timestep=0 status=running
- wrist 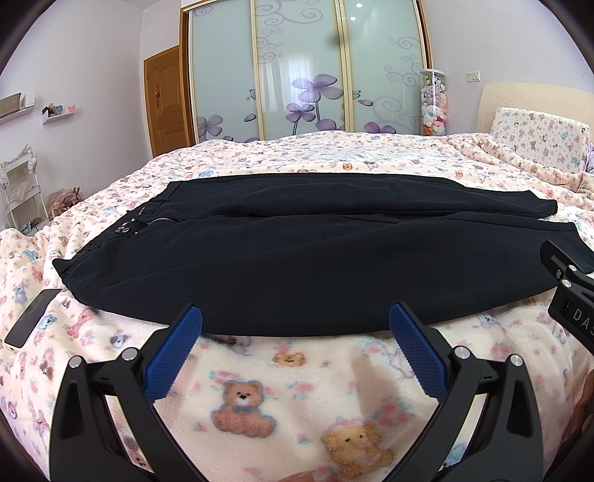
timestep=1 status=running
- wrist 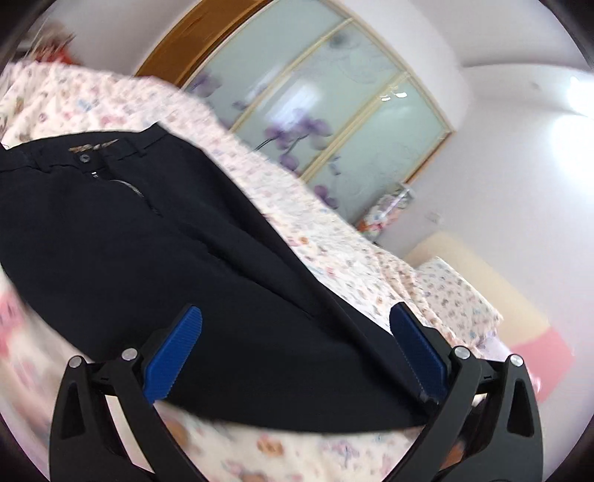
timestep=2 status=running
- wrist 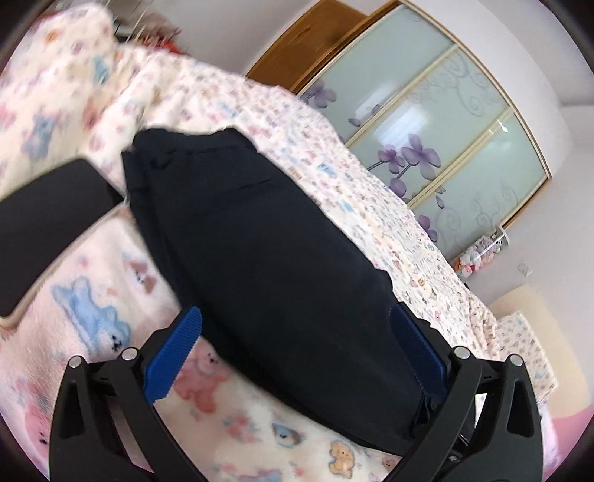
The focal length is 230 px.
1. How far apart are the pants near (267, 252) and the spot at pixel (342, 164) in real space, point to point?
Roughly 0.675 m
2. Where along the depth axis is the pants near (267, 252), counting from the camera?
Roughly 0.176 m
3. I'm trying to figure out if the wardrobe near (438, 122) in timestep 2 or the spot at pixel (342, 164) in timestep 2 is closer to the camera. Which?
The spot at pixel (342, 164) in timestep 2
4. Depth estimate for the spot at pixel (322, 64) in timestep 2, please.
Roughly 1.772 m
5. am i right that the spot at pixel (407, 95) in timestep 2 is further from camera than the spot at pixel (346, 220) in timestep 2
Yes
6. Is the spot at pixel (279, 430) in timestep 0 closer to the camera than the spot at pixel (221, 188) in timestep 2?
Yes
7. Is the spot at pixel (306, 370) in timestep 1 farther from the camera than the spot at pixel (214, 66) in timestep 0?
No
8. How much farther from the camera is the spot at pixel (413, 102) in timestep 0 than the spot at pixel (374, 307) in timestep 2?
1.518 m
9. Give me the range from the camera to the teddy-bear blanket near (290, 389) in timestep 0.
Roughly 0.110 m
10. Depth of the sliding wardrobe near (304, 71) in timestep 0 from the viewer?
Roughly 1.715 m
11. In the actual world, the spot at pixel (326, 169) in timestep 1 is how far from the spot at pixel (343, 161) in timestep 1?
Roughly 0.203 m
